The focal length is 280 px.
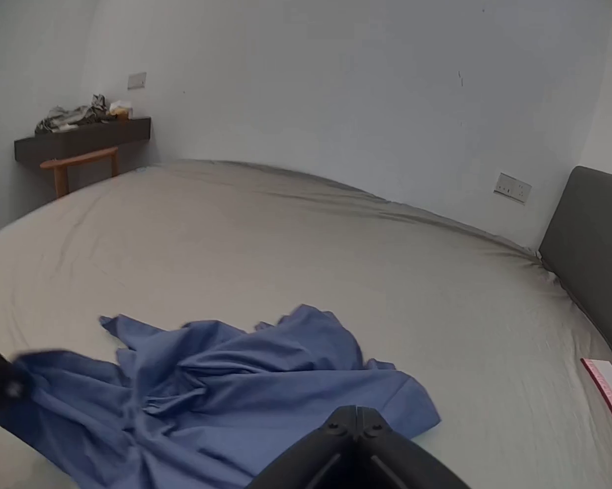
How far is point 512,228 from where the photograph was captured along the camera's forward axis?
3.634ft

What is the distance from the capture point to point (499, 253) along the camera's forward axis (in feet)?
3.043

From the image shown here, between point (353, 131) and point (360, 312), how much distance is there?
38.54 inches

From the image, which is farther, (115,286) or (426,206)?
(426,206)

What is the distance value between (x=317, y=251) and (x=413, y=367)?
367 mm

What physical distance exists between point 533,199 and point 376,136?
2.616 feet

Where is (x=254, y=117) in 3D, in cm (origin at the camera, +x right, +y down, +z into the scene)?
(-27.0, -63.9, 133.1)

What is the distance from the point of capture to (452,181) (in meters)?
1.146

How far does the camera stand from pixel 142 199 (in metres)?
0.865

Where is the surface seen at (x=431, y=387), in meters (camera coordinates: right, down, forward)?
(0.177, 0.203, 0.336)

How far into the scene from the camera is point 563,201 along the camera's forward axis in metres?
0.911

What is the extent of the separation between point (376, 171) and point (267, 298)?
958mm

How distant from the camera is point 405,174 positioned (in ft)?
3.967

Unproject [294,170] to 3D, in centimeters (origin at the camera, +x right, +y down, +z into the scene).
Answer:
(-6.1, -35.9, 135.7)

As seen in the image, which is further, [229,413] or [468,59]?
[468,59]

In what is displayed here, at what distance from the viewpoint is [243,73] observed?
49.68 inches

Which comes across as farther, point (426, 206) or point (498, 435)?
point (426, 206)

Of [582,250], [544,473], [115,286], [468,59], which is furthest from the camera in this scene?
[468,59]

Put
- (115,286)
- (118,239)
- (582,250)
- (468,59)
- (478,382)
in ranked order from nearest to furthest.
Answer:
(478,382) → (115,286) → (118,239) → (582,250) → (468,59)

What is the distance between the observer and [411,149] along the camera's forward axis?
1.161 meters

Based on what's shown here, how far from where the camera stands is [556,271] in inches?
33.66

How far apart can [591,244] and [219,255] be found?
1.217 m

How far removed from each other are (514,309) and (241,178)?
1.117m
